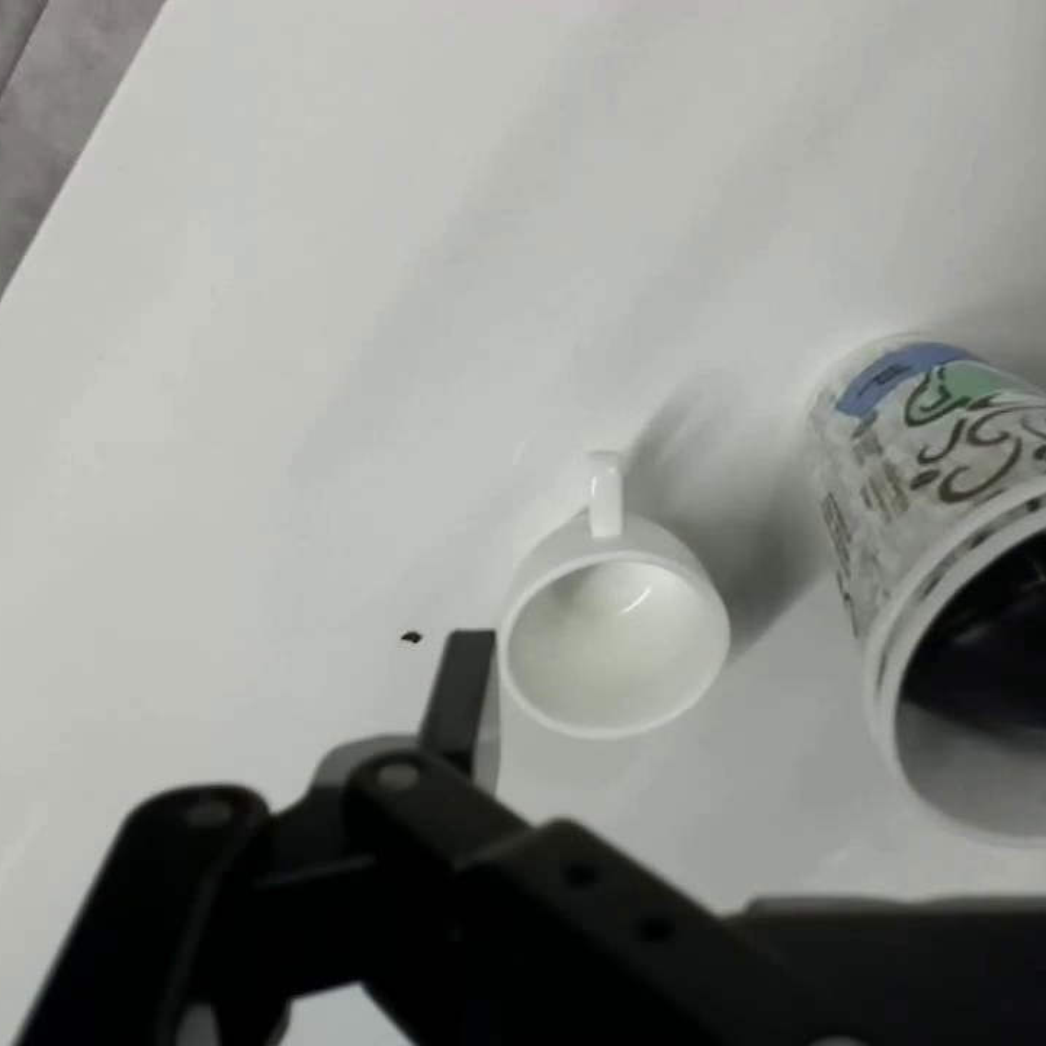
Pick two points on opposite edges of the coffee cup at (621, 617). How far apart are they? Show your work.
Physical size ≈ 6.3 cm
Edge pixels: (527, 556), (716, 679)
Apparent size = √((716 − 527)² + (679 − 556)²) = 225 px
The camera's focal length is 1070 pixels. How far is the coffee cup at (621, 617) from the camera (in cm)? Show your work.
Depth = focal length × physical size / apparent size = 1070 × 6.3 / 225 = 30.0 cm
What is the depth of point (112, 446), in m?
0.302
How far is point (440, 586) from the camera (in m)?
0.333
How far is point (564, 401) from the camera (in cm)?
30.4
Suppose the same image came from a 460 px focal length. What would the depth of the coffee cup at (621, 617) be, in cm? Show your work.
Depth = focal length × physical size / apparent size = 460 × 6.3 / 225 = 12.9 cm
